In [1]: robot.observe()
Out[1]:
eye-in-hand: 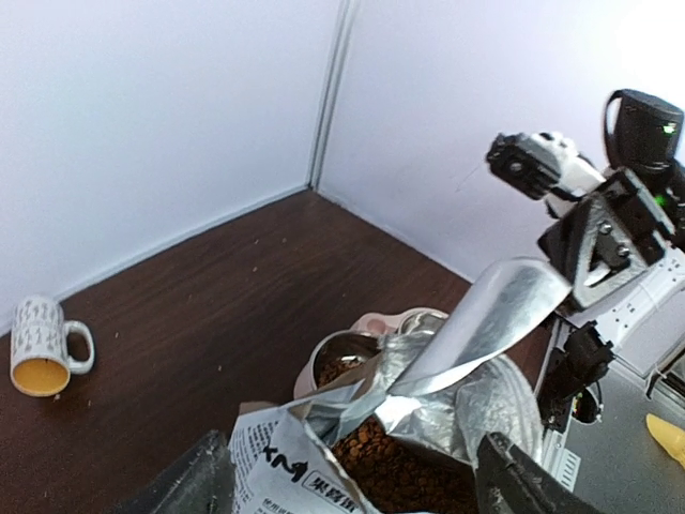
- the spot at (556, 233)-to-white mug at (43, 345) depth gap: 10.2 cm.
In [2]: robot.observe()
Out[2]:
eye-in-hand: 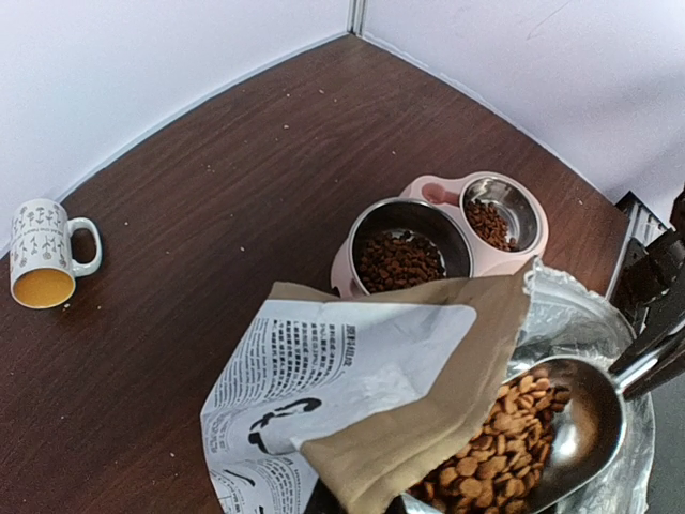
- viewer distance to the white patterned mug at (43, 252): 31.0 cm.
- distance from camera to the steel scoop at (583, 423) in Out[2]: 13.3 cm.
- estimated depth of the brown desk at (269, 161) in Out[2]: 49.4 cm.
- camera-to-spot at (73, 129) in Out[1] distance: 40.2 cm.
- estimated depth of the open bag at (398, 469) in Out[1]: 26.6 cm.
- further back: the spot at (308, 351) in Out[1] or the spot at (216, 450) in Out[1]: The spot at (308, 351) in Out[1].
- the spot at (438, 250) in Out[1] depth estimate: 85.3 cm.
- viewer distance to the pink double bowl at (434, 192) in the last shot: 43.5 cm.
